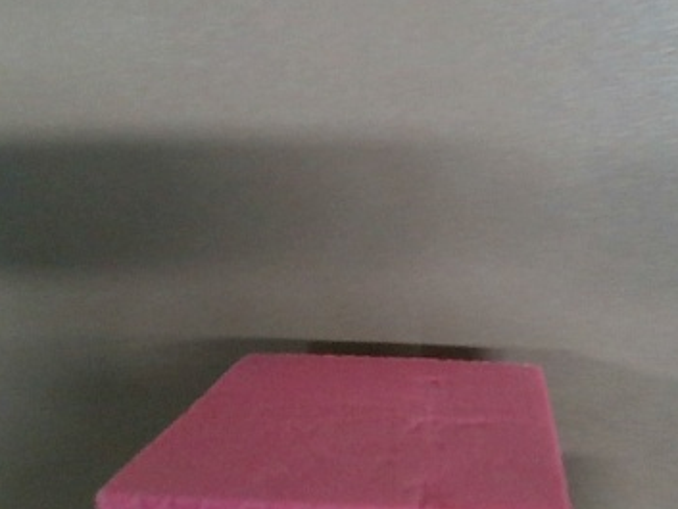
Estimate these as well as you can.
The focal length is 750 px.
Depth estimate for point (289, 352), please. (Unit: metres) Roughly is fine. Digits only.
0.17
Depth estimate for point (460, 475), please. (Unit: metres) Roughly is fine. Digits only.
0.10
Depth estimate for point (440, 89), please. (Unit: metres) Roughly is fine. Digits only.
0.16
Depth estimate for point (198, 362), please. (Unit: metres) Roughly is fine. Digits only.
0.18
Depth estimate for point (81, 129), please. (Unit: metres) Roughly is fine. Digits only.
0.17
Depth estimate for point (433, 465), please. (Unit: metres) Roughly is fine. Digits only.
0.10
